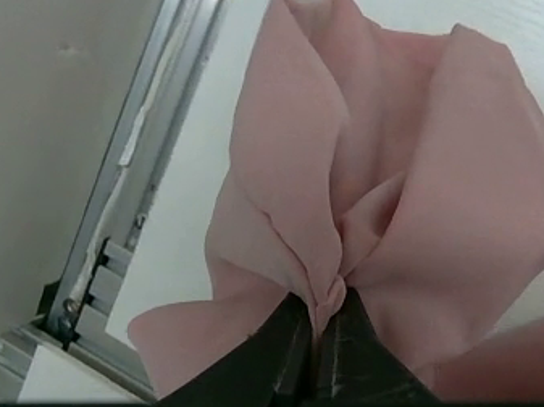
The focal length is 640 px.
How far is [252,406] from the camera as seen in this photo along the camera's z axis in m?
0.08

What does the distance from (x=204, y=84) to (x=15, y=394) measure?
0.794 ft

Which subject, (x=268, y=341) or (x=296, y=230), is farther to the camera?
(x=296, y=230)

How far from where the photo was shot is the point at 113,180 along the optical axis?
17.62 inches

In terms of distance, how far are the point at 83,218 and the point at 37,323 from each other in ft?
0.26

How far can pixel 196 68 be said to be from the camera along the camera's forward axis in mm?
381

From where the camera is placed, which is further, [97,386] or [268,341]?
[97,386]

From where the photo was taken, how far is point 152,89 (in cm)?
42.0

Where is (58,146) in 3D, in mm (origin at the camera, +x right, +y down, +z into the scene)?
(-128, -34, 404)

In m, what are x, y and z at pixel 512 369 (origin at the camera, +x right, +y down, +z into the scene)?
(0.121, 0.084, 0.306)

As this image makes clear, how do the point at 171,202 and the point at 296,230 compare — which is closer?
the point at 296,230

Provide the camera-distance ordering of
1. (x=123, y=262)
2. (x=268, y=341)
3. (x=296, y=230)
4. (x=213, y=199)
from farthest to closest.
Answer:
1. (x=123, y=262)
2. (x=213, y=199)
3. (x=296, y=230)
4. (x=268, y=341)

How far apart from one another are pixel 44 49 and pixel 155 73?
80 millimetres

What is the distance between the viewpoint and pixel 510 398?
303 mm

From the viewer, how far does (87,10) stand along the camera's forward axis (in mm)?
364

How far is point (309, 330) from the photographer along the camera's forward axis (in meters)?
0.11

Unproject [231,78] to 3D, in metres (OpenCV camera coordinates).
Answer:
(-0.021, -0.069, 0.358)

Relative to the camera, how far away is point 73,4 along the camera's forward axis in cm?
35.4

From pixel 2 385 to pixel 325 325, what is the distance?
38.5cm

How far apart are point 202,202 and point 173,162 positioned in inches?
1.13

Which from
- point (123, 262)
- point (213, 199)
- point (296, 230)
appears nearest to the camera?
point (296, 230)

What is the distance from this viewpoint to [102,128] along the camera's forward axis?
1.415 feet
